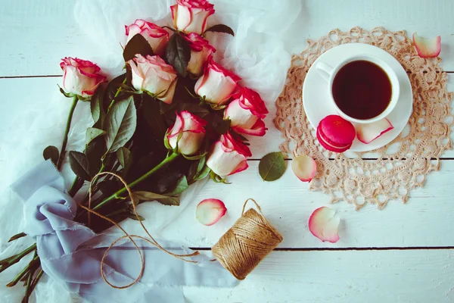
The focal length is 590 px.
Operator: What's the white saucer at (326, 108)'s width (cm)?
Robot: 14.8 centimeters
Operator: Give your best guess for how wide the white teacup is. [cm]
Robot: 11.4 centimeters
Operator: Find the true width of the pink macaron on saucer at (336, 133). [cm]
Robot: 5.0 centimeters
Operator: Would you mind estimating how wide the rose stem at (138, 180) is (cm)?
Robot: 0.6 centimeters
